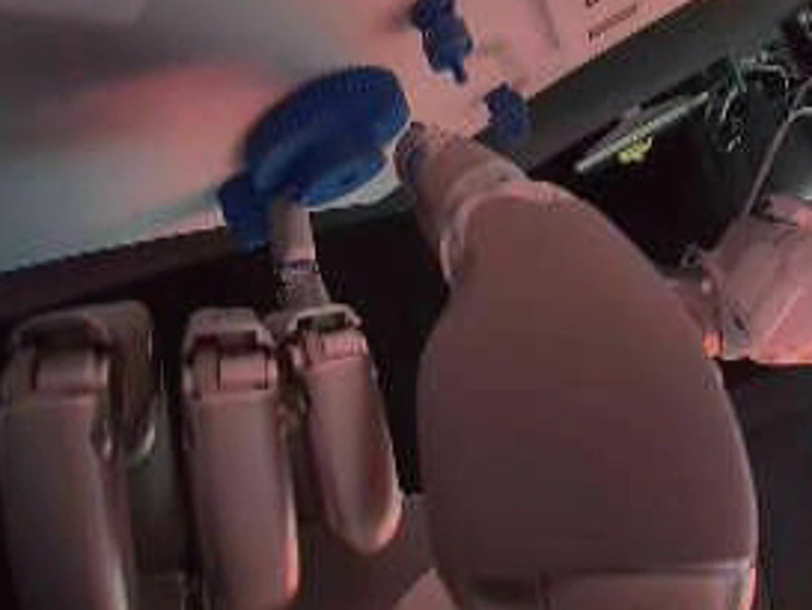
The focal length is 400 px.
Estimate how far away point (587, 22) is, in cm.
14.5
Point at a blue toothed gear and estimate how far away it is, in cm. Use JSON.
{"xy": [325, 138], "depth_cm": 12.2}
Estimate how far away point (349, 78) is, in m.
0.12
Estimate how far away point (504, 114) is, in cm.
18.9
